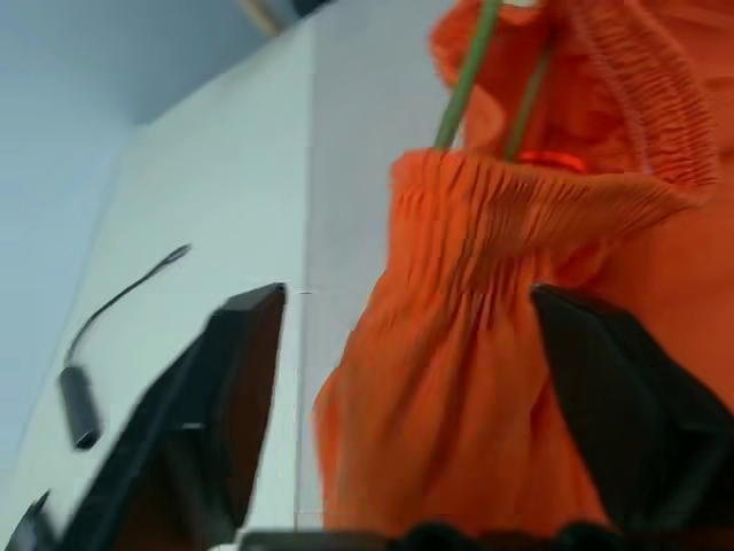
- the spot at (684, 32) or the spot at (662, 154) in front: spot at (662, 154)
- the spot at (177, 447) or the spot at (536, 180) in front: spot at (177, 447)
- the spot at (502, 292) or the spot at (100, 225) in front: spot at (502, 292)
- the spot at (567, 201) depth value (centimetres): 12
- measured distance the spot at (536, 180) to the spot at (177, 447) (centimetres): 10
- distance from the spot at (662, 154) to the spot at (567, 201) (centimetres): 6
